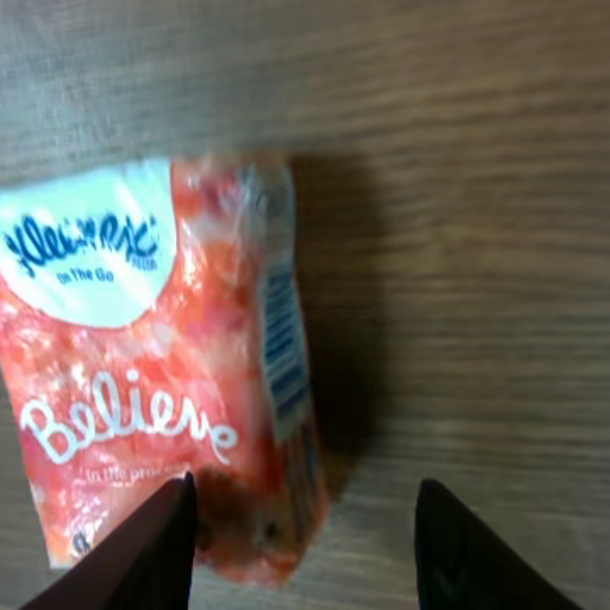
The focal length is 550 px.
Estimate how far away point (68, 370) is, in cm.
9.5
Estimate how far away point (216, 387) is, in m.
0.09
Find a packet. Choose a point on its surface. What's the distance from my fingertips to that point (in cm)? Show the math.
Where the fingertips would meet: at (303, 505), depth ≈ 9.5 cm
Packet: at (134, 253), depth ≈ 8.5 cm
Ahead = object depth - fingertip depth = 8.5 - 9.5 = -1.0 cm
Right of the fingertips ≈ -2.6 cm
Down from the fingertips ≈ -4.3 cm
Distance = sqrt(ahead^2 + right^2 + down^2) = sqrt((-1.0)^2 + (-2.6)^2 + (-4.3)^2) = 5.1 cm
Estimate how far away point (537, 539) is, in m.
0.11
